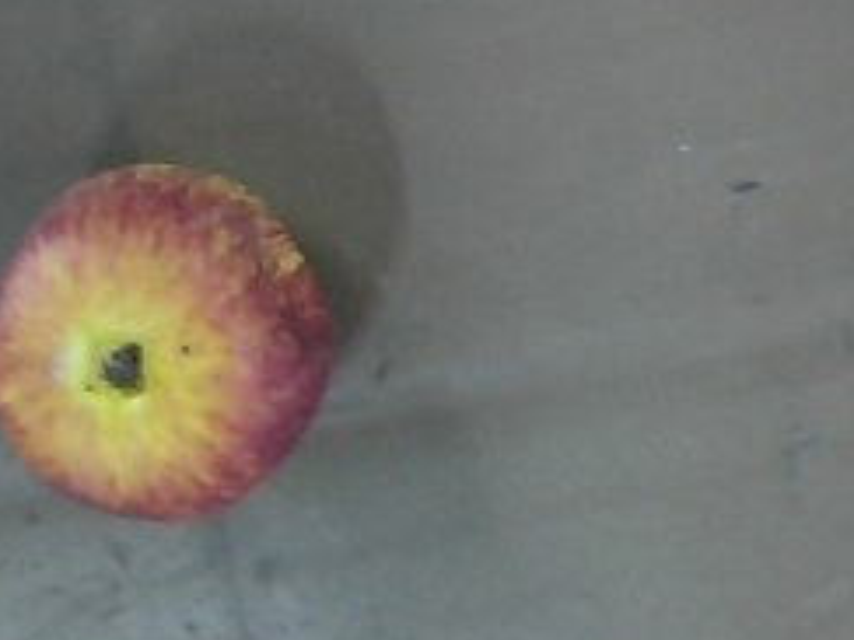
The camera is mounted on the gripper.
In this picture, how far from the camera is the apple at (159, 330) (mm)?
About 300 mm
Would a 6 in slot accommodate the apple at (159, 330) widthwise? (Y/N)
Y
